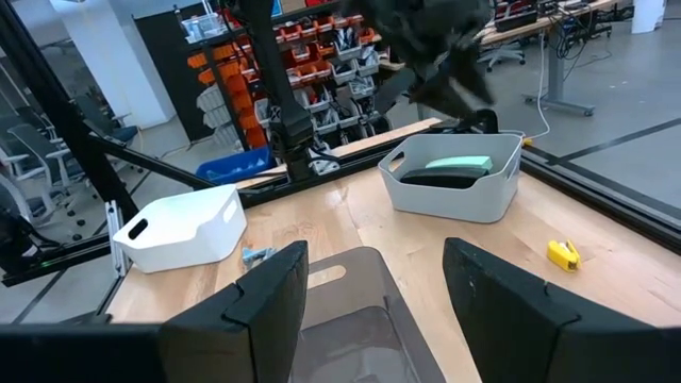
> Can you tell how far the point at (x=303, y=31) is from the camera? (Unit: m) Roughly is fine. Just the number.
2.17
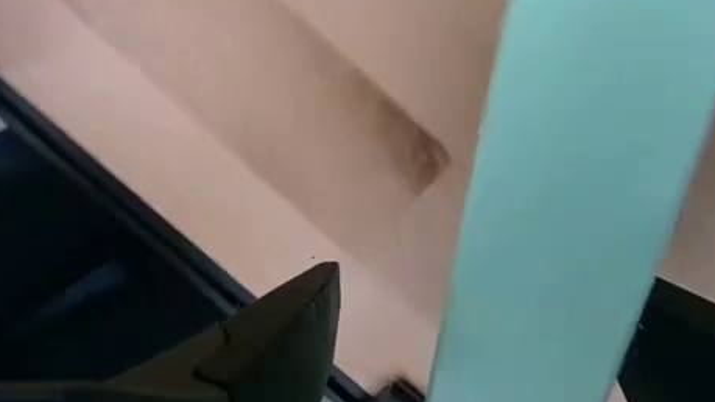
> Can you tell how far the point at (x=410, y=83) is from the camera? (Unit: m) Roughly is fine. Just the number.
0.11
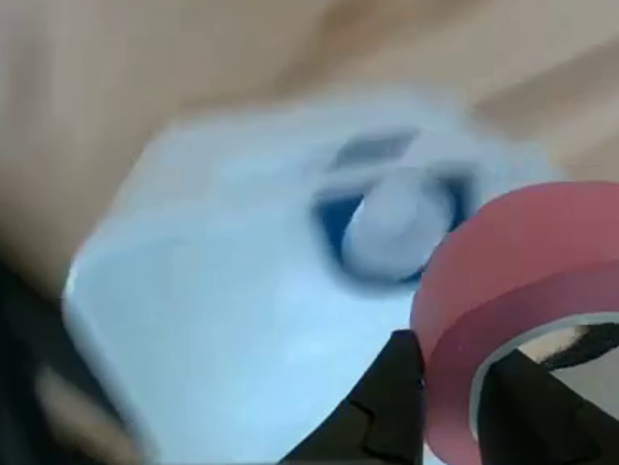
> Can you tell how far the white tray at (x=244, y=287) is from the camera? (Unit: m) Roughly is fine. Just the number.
0.25
